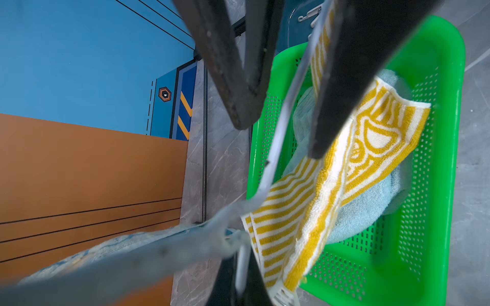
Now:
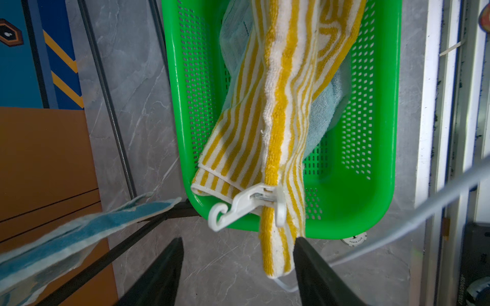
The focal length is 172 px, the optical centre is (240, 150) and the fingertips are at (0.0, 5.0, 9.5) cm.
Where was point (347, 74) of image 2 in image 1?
[407, 171]
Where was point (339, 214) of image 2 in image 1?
[383, 303]
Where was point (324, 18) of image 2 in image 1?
[386, 122]
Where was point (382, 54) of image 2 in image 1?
[436, 168]
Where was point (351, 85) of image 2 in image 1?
[411, 181]
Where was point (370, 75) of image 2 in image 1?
[426, 181]
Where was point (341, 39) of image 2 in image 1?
[400, 144]
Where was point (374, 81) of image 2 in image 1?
[429, 188]
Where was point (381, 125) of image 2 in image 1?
[432, 233]
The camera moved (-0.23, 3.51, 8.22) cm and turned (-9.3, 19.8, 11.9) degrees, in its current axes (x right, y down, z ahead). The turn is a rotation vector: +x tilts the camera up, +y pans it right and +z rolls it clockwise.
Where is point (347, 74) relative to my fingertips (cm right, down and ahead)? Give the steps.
Match in image 1: (407, 171)
Lens distortion: small, but non-square pixels can throw off triangulation
Depth ≈ 22.2 cm
Right of the camera ≈ 13.9 cm
Down from the camera ≈ -9.2 cm
Offset = (right, down, depth) - fingertips = (13.9, -9.2, 22.2) - (0.0, 5.0, 9.5) = (13.9, -14.2, 12.7) cm
Would the fingertips close on that exact spot? no
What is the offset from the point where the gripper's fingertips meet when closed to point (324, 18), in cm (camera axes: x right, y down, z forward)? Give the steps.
Match in image 1: (386, 122)
Lens distortion: small, but non-square pixels can throw off triangulation
Depth ≈ 21.4 cm
Right of the camera ≈ 10.6 cm
Down from the camera ≈ -15.4 cm
Offset = (right, down, depth) - fingertips = (10.6, -15.4, 21.4) - (0.0, 5.0, 9.5) = (10.6, -20.4, 11.9) cm
Would the fingertips close on that exact spot? no
